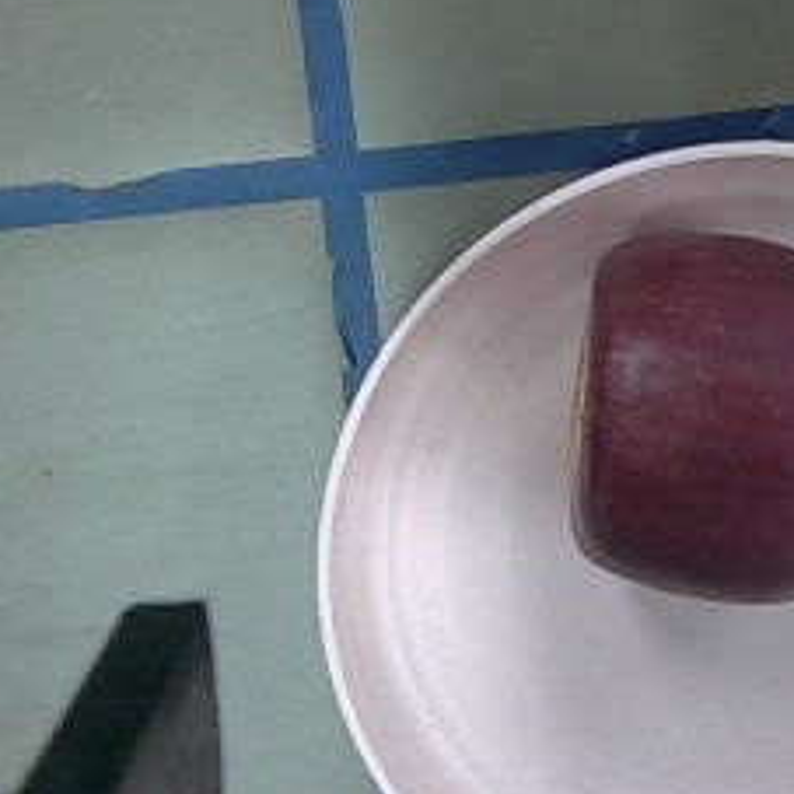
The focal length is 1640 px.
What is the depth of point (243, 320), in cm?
38.7
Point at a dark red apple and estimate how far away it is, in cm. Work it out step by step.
Pixel: (746, 358)
Opposite edges: (734, 600), (747, 240)
Size in pixels = sqrt((747 - 734)^2 + (600 - 240)^2) = 360 px
Physical size ≈ 7.2 cm
Depth = focal length * physical size / size in pixels = 1640 * 7.2 / 360 = 32.8 cm
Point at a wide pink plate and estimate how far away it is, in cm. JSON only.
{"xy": [708, 792], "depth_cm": 39.8}
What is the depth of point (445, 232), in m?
0.38
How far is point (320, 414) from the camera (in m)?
0.39
